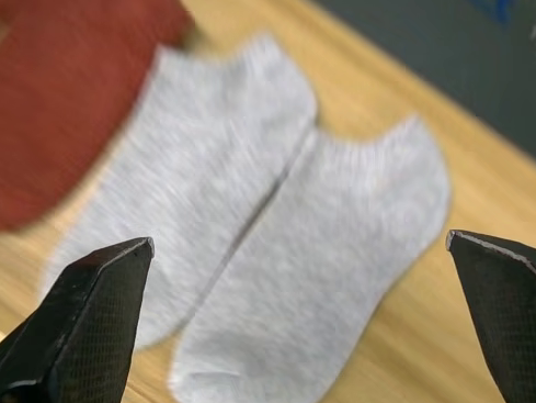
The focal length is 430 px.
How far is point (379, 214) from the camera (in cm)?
23.6
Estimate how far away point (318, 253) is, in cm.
23.1
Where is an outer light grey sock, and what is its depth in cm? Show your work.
Location: (356, 210)
Opposite edges: (249, 234), (372, 313)
Span in pixels = √((372 - 249)² + (313 - 234)²) = 146 px
Actual span ≈ 7.8 cm
Distance = focal length × actual span / span in pixels = 430 × 7.8 / 146 = 23.0 cm
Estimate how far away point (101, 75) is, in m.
0.24
